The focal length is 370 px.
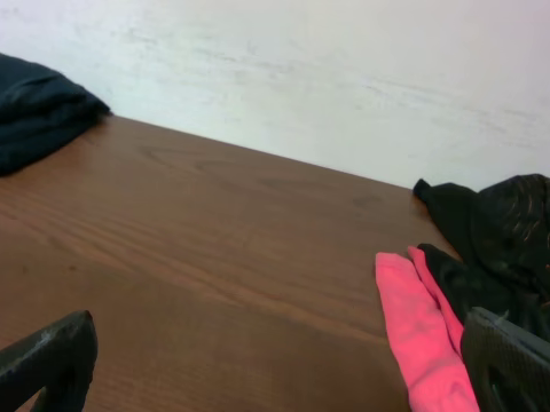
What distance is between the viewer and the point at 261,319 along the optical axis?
0.32m

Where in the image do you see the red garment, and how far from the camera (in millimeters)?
(424, 332), 329 millimeters

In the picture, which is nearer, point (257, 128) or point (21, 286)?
point (21, 286)

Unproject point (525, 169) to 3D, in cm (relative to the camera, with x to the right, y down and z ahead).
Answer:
(36.6, -5.3, 53.8)

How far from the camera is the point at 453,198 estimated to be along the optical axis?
54.5 cm

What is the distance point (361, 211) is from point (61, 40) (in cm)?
58.1

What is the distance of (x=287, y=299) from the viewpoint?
34.7cm

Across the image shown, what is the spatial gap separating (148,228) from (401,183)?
0.40 meters

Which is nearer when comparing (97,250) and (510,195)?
(97,250)

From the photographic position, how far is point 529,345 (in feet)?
0.24

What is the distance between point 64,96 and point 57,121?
0.129 ft

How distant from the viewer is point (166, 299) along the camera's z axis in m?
0.32

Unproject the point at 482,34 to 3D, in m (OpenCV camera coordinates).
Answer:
(0.271, -0.224, 0.479)

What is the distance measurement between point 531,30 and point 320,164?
33.0 centimetres

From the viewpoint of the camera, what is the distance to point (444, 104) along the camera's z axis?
0.53 m

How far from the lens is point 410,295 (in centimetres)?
36.5

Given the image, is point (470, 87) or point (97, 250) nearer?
point (97, 250)

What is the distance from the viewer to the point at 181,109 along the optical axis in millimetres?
637
